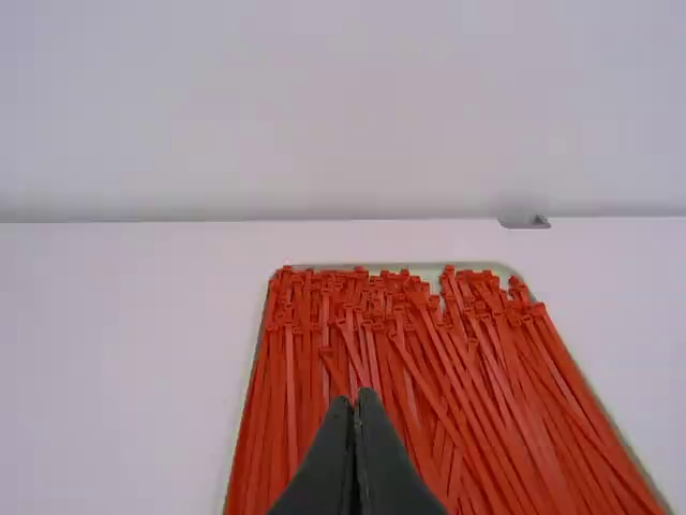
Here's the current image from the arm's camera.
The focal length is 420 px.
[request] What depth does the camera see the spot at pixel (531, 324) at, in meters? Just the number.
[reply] 0.371
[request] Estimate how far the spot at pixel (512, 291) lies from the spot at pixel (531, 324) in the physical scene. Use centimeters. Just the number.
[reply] 6.1
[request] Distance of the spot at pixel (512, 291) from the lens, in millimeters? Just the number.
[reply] 425
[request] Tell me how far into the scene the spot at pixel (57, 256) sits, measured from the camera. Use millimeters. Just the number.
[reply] 467
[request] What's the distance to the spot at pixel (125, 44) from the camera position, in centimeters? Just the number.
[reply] 46.1
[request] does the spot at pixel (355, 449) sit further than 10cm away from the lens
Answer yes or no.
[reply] No.
